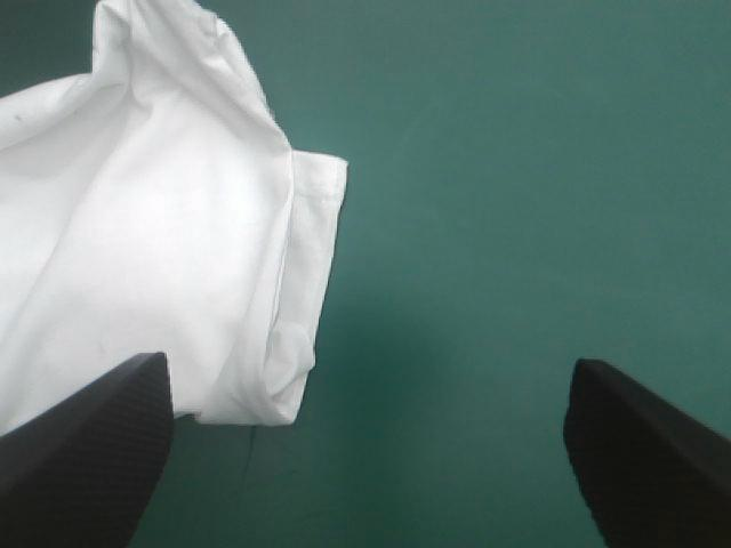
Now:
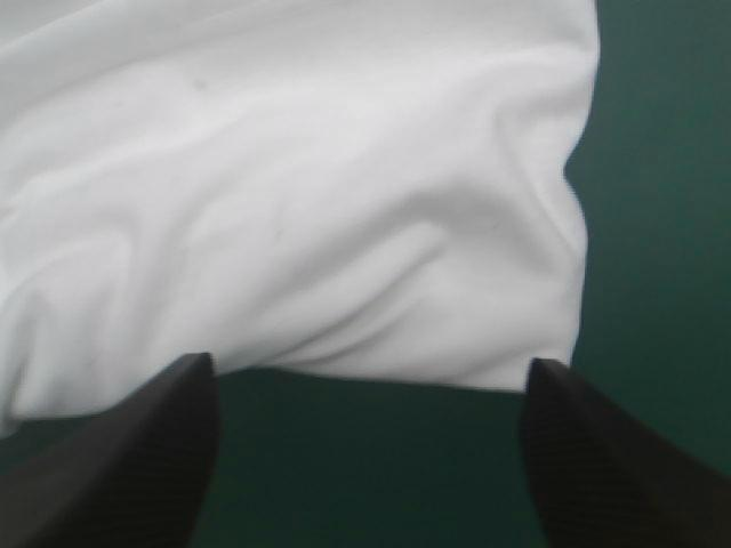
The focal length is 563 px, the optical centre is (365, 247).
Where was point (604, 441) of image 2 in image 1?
on the gripper
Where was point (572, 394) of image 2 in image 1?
on the gripper
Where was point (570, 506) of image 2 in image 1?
on the gripper
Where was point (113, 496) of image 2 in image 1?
on the gripper
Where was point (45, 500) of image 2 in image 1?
on the gripper
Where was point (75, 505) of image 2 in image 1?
on the gripper
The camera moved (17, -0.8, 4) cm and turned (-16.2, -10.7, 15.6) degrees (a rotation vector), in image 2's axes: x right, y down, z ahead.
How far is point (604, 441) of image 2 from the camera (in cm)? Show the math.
Same point in image 1: it moves with the camera, so can't triangulate
Depth by eye ~ 8.6 cm
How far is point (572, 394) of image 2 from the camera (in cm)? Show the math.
Same point in image 1: it moves with the camera, so can't triangulate
Depth by eye ~ 10.1 cm
